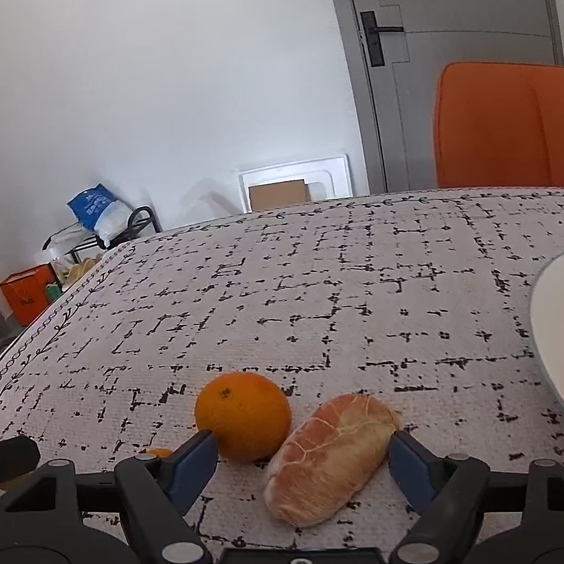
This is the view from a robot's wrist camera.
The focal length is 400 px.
Input: If the peeled citrus slid into the large orange at 243,415, which way would the large orange at 243,415 get knocked from the camera's view, left or right?
Output: left
Input: If a tool sweeps the peeled citrus leftward in the camera image, does the peeled citrus get closer to the large orange at 243,415?
Output: yes
